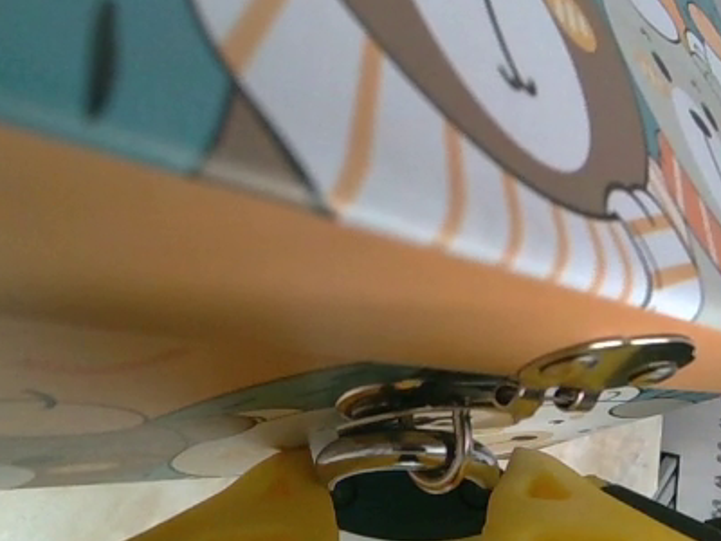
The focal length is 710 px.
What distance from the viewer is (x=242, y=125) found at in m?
0.036

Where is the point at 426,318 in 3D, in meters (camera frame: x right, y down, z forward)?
(0.005, 0.004, 0.053)

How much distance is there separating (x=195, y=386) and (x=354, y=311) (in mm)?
23

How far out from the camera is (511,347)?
0.063m

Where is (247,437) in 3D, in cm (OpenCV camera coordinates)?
(-1.4, 2.1, 9.2)

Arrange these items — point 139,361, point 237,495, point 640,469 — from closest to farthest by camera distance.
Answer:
point 139,361 → point 237,495 → point 640,469

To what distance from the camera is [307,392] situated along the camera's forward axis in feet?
0.237

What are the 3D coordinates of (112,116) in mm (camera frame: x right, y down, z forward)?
(-11, -7, 32)

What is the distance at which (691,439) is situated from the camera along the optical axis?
666 millimetres

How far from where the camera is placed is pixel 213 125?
1.37 inches

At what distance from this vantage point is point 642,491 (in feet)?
1.912

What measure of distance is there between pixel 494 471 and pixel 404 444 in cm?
1.6

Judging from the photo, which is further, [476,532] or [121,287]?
[476,532]

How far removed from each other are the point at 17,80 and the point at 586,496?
71 millimetres

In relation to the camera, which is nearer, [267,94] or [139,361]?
[267,94]

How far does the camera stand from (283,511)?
7.8 cm

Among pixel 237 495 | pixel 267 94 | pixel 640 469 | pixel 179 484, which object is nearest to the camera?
pixel 267 94

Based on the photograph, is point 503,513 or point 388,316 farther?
point 503,513

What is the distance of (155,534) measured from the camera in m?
0.074

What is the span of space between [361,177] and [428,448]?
0.047 meters

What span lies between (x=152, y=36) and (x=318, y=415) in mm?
56

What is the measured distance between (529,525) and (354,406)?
0.022 m

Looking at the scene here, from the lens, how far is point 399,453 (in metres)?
0.078
